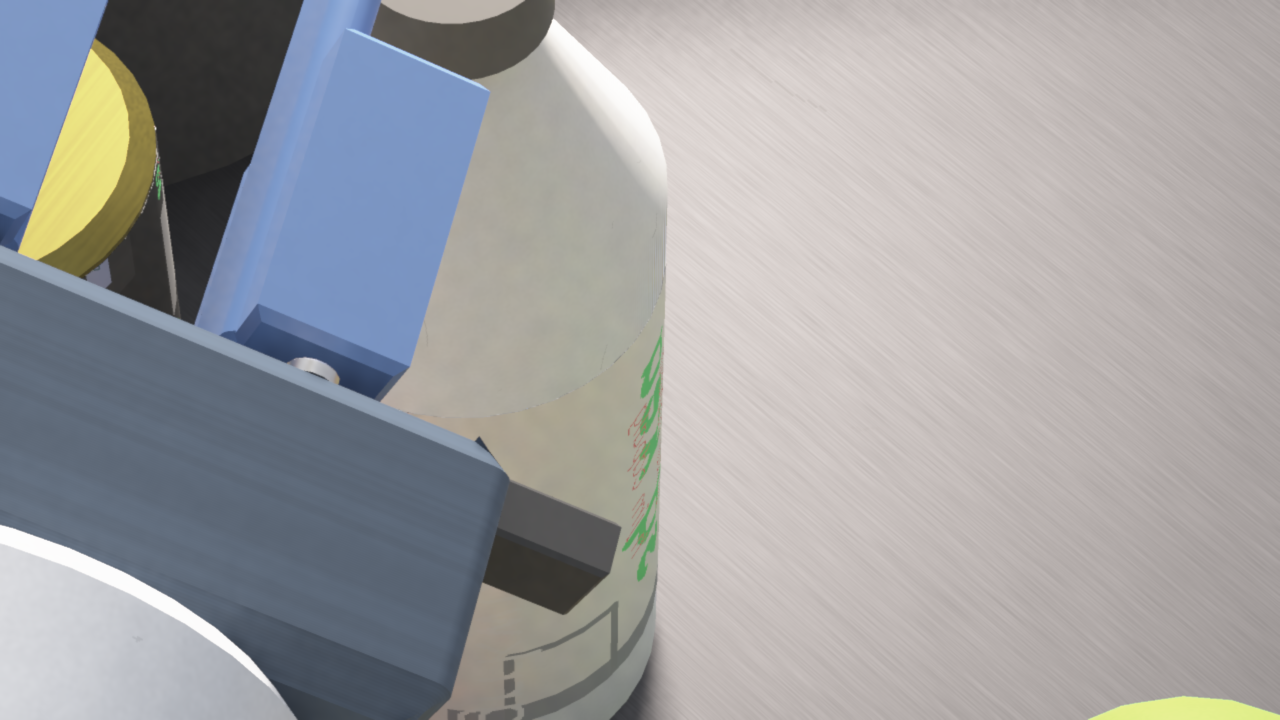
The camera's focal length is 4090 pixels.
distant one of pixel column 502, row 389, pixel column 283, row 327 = pixel column 502, row 389
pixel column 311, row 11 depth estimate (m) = 0.398
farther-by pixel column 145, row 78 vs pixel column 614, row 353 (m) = 0.132
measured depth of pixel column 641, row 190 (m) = 0.638
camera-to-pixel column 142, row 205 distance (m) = 0.656
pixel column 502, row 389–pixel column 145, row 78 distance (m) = 0.170
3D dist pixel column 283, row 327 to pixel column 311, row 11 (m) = 0.045
